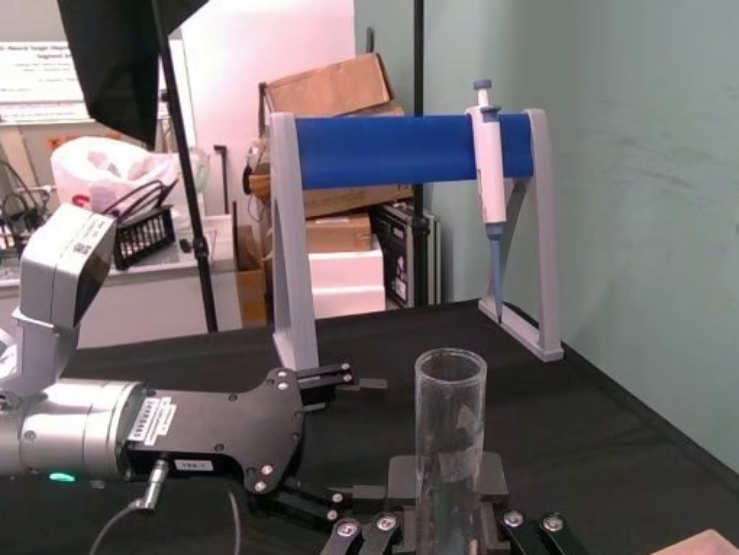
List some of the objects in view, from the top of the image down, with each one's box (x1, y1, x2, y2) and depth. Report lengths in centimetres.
1. brown cardboard box: [265, 54, 393, 117], 174.5 cm
2. white and blue pipette: [467, 80, 506, 323], 58.5 cm
3. blue and gray pipette stand: [270, 81, 564, 370], 62.6 cm
4. white plastic bag: [51, 136, 180, 212], 129.9 cm
5. brown cardboard box: [304, 185, 412, 219], 185.6 cm
6. black plastic basket: [113, 204, 175, 271], 122.4 cm
7. brown cardboard box: [306, 213, 372, 252], 181.1 cm
8. brown cardboard box: [236, 226, 268, 327], 216.9 cm
9. white box: [309, 236, 384, 293], 177.4 cm
10. white box: [313, 285, 385, 319], 180.3 cm

